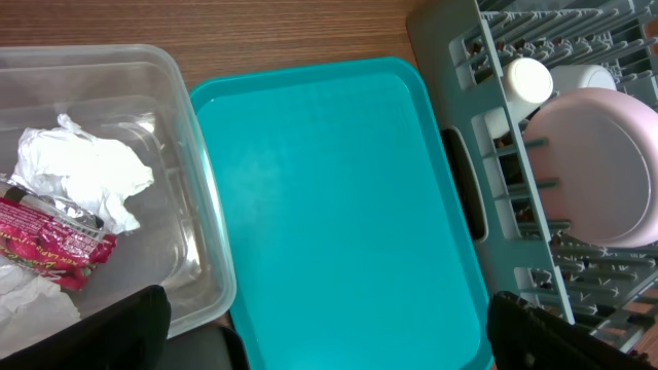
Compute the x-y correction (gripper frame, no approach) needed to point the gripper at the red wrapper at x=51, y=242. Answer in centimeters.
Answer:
19.3 cm left / 6.3 cm down
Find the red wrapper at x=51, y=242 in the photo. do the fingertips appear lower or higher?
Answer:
Lower
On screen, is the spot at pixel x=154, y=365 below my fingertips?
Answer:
Yes
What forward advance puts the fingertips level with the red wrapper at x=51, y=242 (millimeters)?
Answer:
Approx. 117 mm
